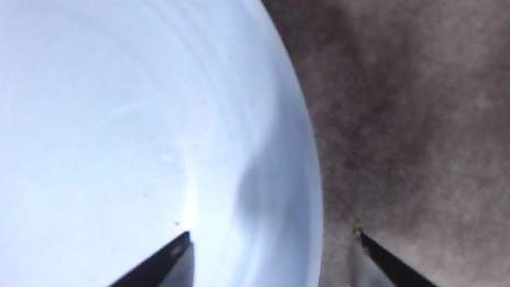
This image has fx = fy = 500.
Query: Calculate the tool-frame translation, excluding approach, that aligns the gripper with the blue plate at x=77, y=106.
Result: Left: 6.0cm; up: 2.9cm.
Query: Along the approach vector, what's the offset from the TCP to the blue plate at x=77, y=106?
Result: Around 3.4cm.
